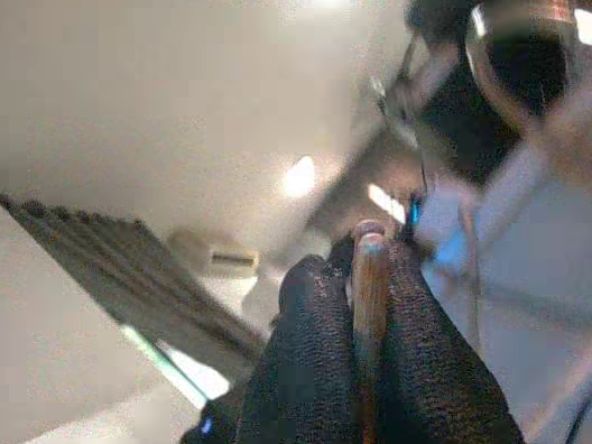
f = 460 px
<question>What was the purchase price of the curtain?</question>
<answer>The photo cannot show that.</answer>
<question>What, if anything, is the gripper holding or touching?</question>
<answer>The gripper is holding a slender brown, stick-like object with a rounded end.</answer>
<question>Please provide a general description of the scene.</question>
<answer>The camera appears to be tilted in an indoor room, showing a pale ceiling with lights and a gathered grey curtain beside a bright window. Dark, textured gripper fingers extend from the bottom of the view with a brown object between them. The right side contains several blurred dark, pale and blue shapes.</answer>
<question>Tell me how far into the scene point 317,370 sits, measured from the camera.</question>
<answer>6.2 centimeters</answer>
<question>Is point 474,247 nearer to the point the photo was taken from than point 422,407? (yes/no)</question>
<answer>no</answer>
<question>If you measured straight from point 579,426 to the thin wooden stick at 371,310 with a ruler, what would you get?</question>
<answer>48.9 centimeters</answer>
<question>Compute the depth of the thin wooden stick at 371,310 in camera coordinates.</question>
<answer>7.1 centimeters</answer>
